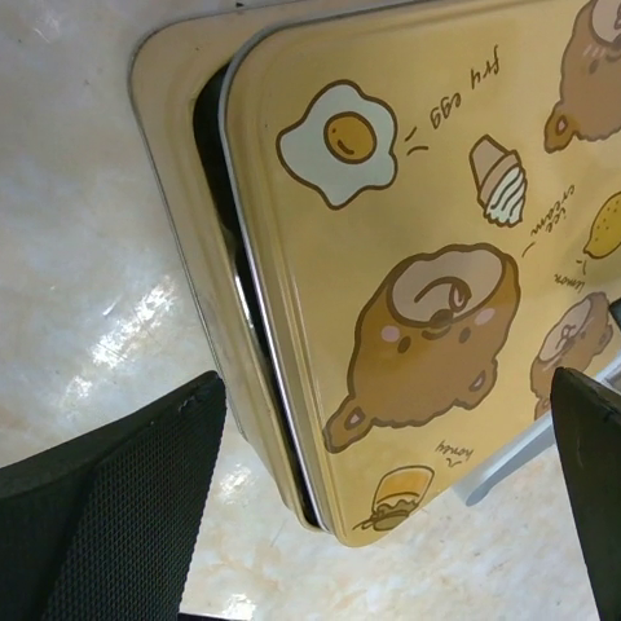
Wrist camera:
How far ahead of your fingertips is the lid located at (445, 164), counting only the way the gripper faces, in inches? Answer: 2.0 in
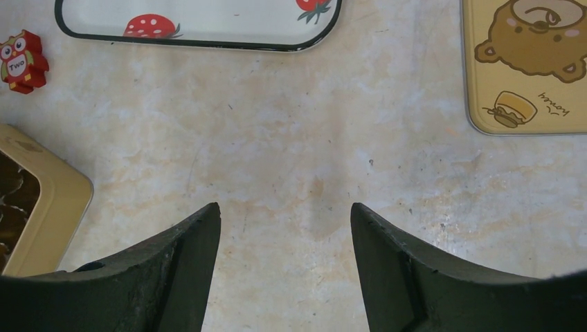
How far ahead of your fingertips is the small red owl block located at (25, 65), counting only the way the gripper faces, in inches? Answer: 10.1 in
